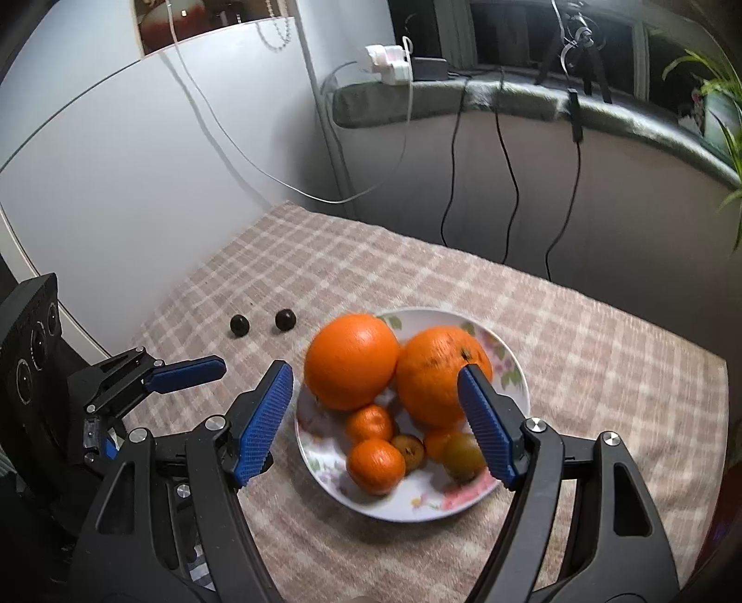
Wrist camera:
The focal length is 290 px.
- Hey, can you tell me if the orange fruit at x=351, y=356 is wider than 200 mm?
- no
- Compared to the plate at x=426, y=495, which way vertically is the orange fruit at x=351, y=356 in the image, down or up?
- up
